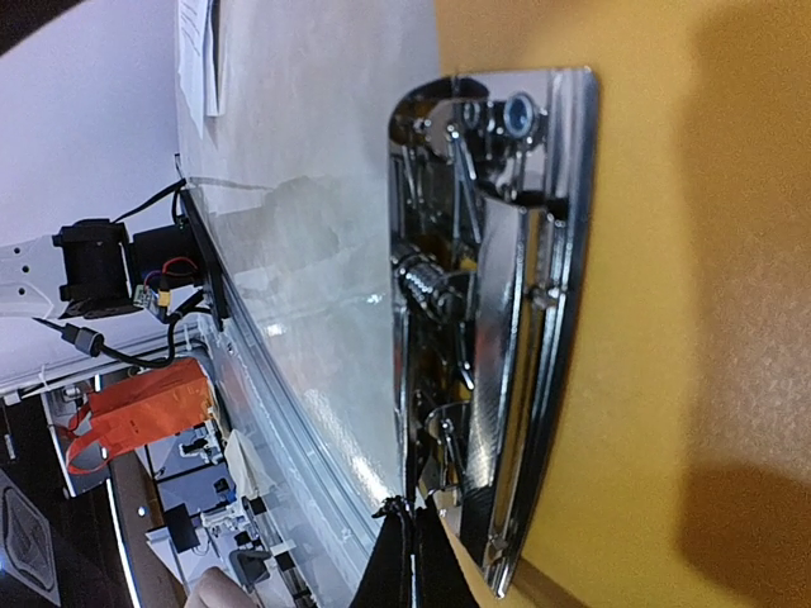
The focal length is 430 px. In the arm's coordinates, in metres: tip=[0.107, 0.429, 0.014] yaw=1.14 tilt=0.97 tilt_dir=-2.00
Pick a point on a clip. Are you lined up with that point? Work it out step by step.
Clip: pixel (494, 317)
Where the gripper would land if lowered straight down: (444, 507)
Gap right in the image ~ 0.014 m
Gap up in the image ~ 0.059 m
Image right, in the arm's axes = (cos(yaw), sin(yaw)) = (cos(1.14), sin(1.14)) = (0.418, 0.909)
Image up, in the arm's axes = (-sin(yaw), cos(yaw)) = (-0.909, 0.418)
Move = gap right * image right + gap up * image up = 0.014 * (0.418, 0.909) + 0.059 * (-0.909, 0.418) = (-0.048, 0.037) m
Goal = tip + move = (0.107, 0.429) + (-0.048, 0.037) = (0.059, 0.466) m
Length of the move = sqrt((-0.048)**2 + 0.037**2) = 0.061 m
Lined up (within 0.02 m)? 0.061 >= 0.02, so no
